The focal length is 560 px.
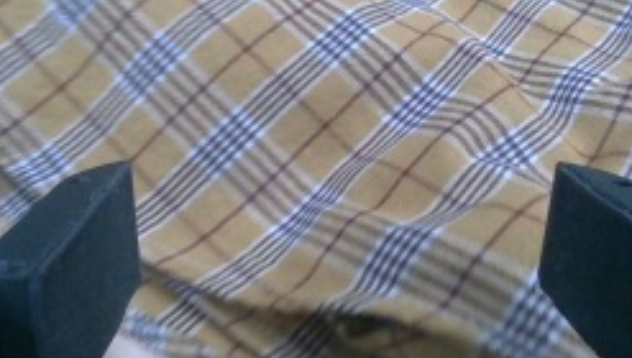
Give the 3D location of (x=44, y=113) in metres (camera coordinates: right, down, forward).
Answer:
(-0.088, -0.021, 0.176)

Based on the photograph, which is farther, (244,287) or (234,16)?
(234,16)

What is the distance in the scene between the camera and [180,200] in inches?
6.38

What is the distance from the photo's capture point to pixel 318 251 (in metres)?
0.157

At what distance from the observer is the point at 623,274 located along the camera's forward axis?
81 mm

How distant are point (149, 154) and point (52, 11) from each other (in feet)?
0.206

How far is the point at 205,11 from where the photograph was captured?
0.585ft

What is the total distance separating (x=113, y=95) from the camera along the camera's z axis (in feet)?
0.582

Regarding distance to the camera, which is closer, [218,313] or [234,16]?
[218,313]

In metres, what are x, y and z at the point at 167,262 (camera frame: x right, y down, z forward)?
(-0.041, 0.023, 0.153)

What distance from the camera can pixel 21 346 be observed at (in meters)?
0.065

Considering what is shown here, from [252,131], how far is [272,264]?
0.141 feet

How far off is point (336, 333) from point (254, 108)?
73 mm

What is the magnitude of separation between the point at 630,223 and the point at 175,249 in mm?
114

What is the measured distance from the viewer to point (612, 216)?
82mm

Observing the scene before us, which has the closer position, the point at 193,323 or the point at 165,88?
the point at 193,323

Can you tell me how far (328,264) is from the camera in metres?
0.154

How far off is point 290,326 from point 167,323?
3.2cm

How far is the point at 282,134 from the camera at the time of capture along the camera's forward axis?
0.570 ft

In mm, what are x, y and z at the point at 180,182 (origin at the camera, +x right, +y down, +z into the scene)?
(-41, 1, 165)

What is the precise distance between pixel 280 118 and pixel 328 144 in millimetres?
17
